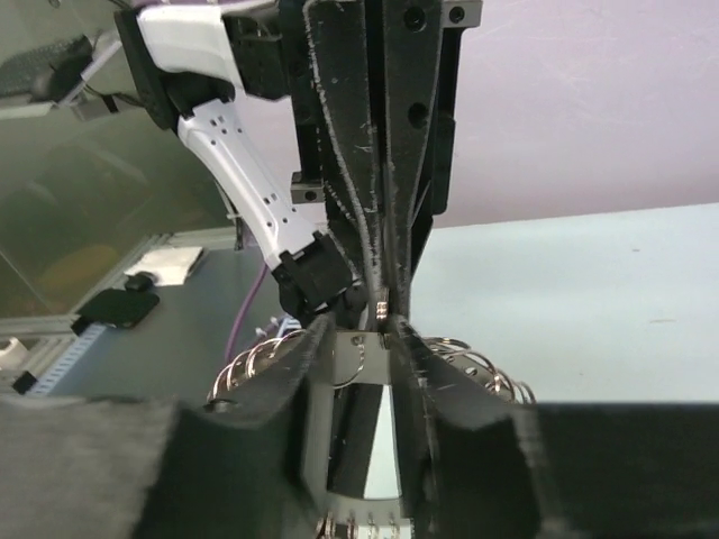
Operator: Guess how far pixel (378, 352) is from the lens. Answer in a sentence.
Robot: The depth of pixel (378, 352) is 6.2 inches.
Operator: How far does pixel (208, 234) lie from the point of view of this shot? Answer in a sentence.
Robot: Pixel (208, 234) is at a depth of 37.3 inches.
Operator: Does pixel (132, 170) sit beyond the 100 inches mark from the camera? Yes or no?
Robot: No.
